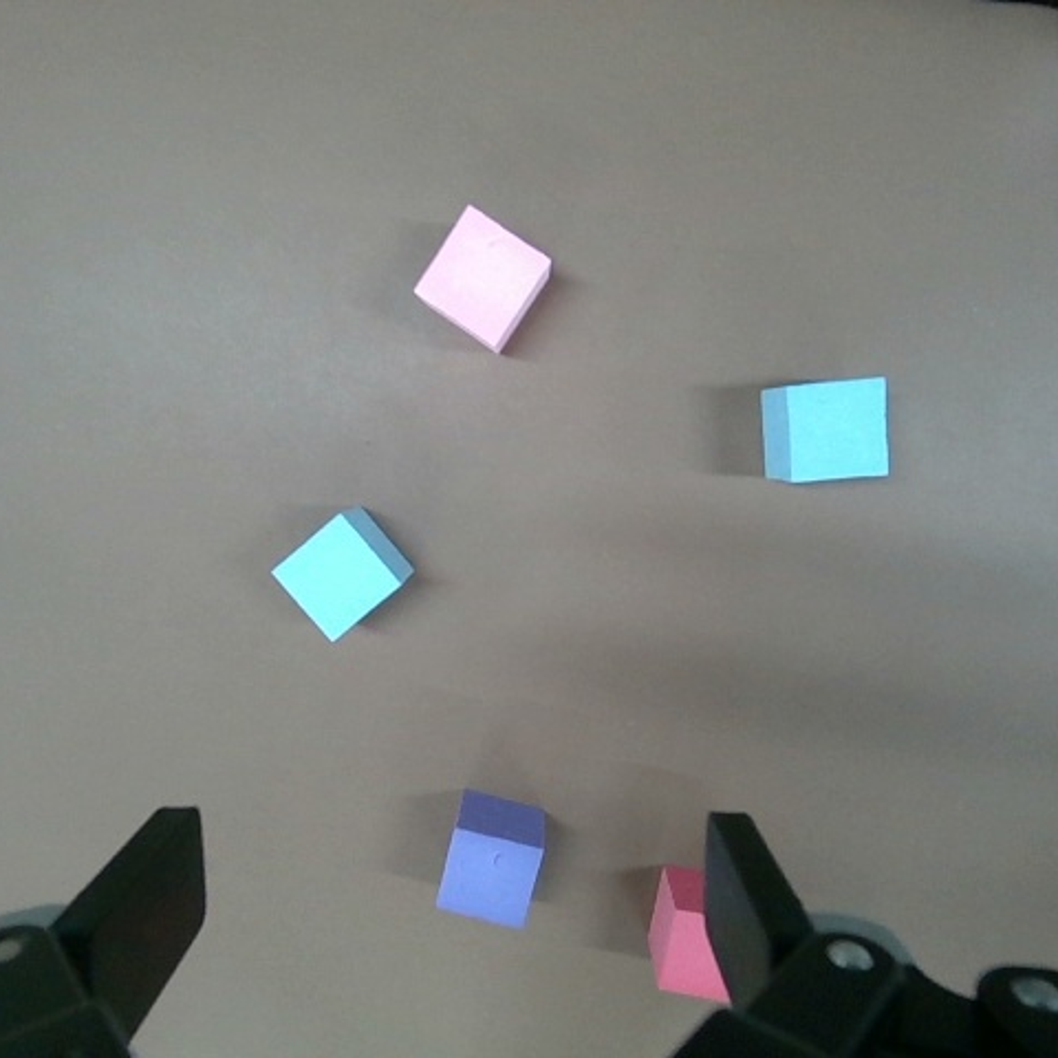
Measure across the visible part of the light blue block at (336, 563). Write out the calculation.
Real size ≈ 6.0 cm
Edges: (314, 536), (374, 609)
Apparent size = sqrt((374 - 314)^2 + (609 - 536)^2) = 94 px
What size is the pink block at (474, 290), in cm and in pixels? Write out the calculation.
Real size ≈ 6.5 cm
Edges: (453, 323), (513, 234)
Apparent size = sqrt((513 - 453)^2 + (323 - 234)^2) = 107 px
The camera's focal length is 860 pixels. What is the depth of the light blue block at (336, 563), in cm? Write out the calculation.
Depth = focal length * real size / apparent size = 860 * 6.0 / 94 = 54.9 cm
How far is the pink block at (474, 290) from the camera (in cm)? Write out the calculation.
Depth = focal length * real size / apparent size = 860 * 6.5 / 107 = 52.2 cm
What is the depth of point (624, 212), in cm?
56.9
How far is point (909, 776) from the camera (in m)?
0.61
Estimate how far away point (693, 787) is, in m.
0.61
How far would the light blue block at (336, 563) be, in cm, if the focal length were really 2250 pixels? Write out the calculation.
Depth = focal length * real size / apparent size = 2250 * 6.0 / 94 = 143.6 cm
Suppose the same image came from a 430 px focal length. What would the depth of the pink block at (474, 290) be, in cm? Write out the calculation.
Depth = focal length * real size / apparent size = 430 * 6.5 / 107 = 26.1 cm
